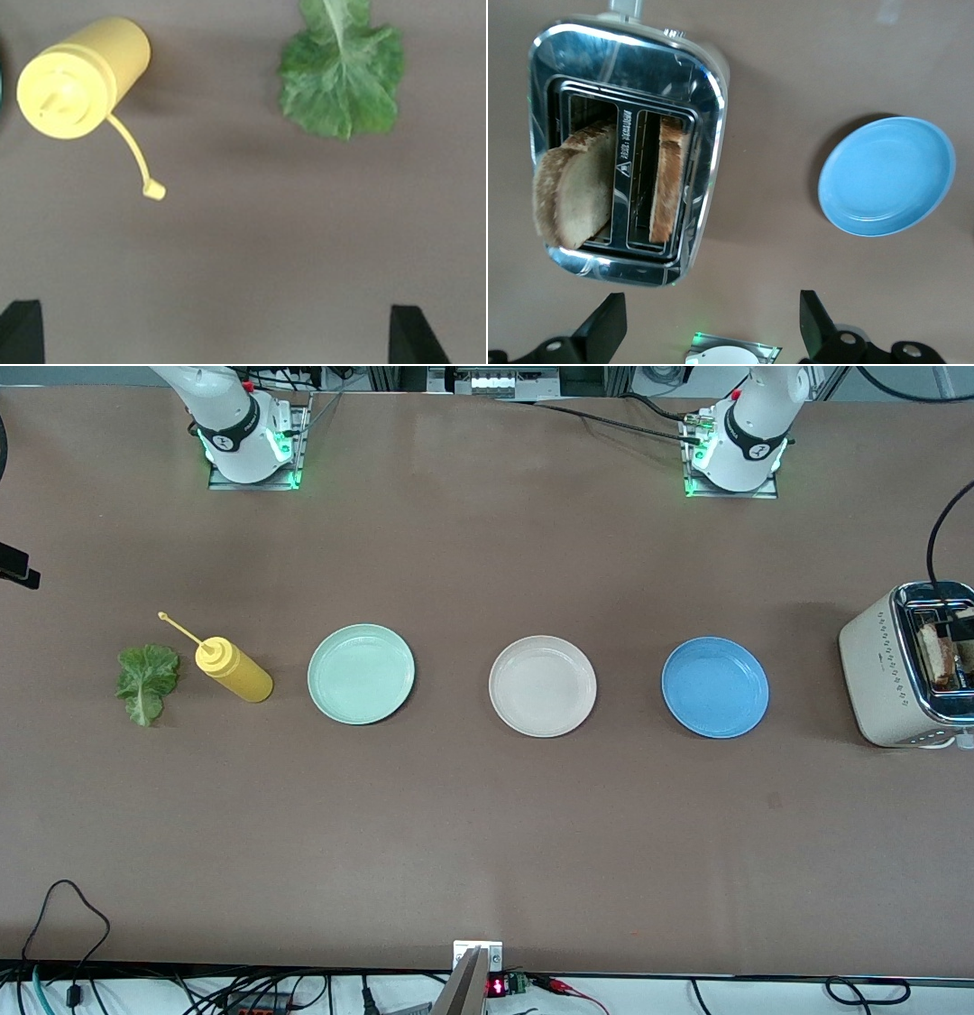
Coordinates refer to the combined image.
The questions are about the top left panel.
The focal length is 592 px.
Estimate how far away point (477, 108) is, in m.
0.56
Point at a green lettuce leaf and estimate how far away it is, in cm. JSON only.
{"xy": [339, 58], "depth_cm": 53.2}
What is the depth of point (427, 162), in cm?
57.9
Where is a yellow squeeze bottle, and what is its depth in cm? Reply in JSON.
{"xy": [84, 78], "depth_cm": 39.4}
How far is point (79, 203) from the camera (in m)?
0.60
